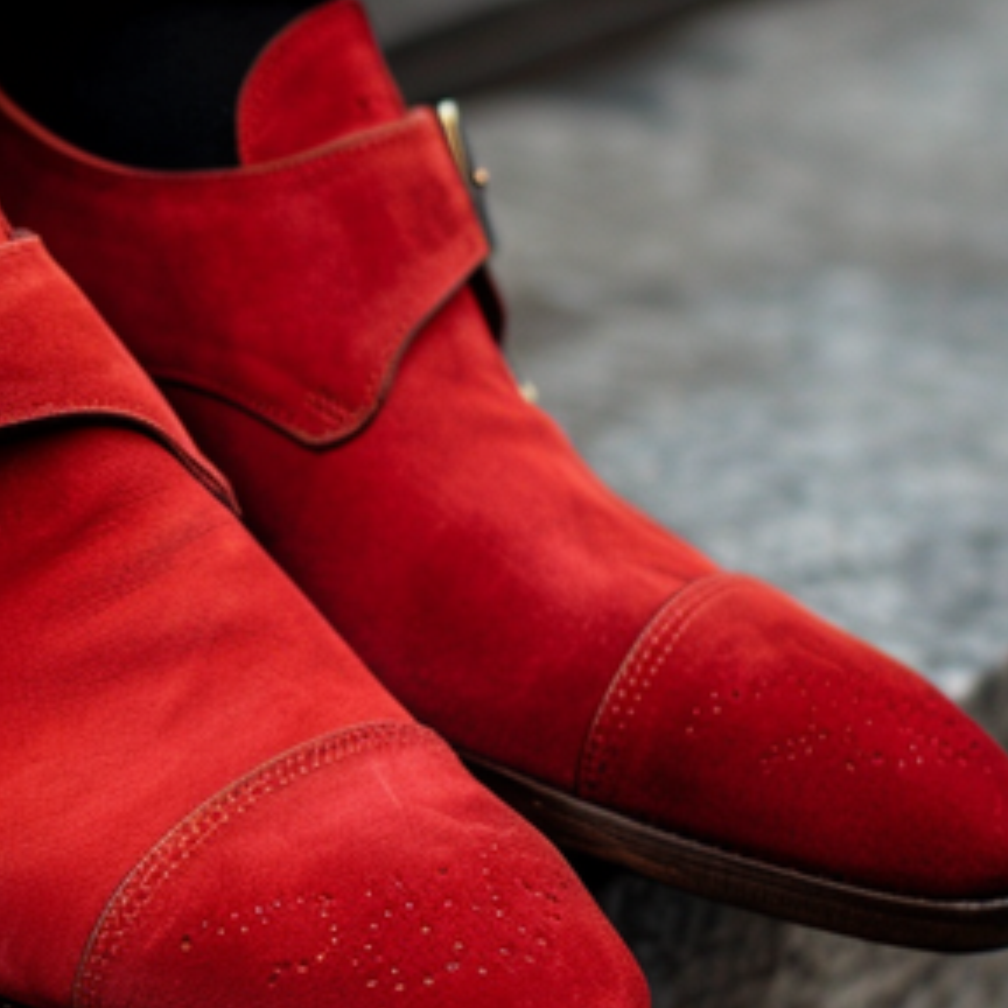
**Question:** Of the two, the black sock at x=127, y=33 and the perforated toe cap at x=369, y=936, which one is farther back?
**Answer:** The black sock

